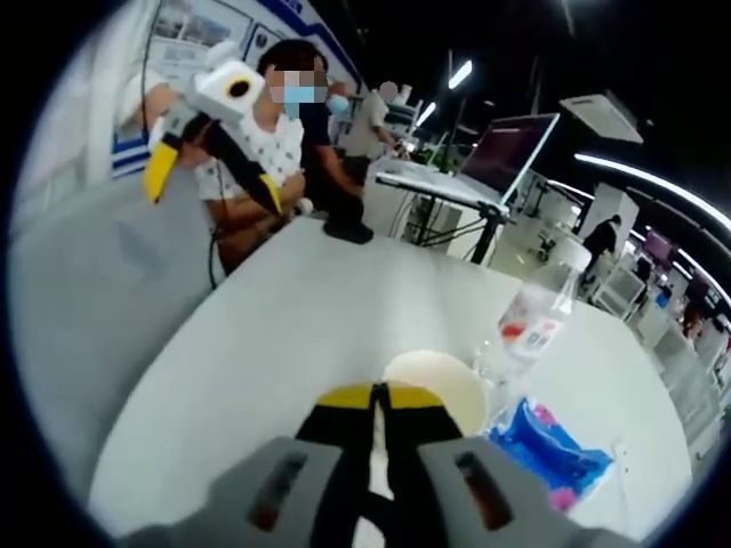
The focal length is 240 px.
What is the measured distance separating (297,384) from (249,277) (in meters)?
0.167

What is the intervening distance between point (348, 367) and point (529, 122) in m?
0.586

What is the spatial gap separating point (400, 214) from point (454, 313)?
4.732 ft

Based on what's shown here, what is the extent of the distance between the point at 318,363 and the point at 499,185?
0.451 m

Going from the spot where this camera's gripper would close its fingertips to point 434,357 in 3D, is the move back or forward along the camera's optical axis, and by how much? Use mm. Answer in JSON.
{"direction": "forward", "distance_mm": 20}

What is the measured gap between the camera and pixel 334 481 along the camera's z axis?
4.3cm

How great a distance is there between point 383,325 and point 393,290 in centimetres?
8.1

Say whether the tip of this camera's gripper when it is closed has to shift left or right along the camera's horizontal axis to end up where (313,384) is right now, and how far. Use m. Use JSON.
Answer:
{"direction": "left", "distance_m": 0.067}

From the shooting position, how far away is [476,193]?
454 millimetres

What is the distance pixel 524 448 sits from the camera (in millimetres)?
140

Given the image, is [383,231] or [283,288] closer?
[283,288]

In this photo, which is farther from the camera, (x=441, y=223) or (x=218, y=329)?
(x=441, y=223)

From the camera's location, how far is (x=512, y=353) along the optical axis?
0.637ft

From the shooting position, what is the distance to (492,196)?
42.1cm

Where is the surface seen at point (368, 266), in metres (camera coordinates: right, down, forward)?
(-0.013, -0.018, 0.386)

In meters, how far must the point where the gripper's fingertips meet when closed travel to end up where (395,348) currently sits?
0.127

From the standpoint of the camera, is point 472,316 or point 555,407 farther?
point 472,316

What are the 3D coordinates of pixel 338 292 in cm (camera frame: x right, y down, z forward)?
(-4.9, 2.0, 30.9)

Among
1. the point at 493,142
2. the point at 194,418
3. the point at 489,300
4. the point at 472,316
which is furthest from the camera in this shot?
the point at 493,142

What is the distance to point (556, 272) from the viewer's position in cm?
16.7

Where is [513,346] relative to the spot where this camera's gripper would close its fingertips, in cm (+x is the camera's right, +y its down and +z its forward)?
(11.8, 1.0, 6.5)

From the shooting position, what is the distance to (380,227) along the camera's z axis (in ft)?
5.551

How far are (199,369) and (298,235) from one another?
304 millimetres

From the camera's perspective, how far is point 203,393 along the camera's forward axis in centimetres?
14.3

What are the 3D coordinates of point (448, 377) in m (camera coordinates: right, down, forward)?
(0.048, 0.066, 0.144)

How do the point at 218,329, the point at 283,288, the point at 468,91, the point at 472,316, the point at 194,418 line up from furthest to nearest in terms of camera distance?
the point at 468,91, the point at 472,316, the point at 283,288, the point at 218,329, the point at 194,418

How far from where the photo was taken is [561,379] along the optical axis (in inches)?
9.99
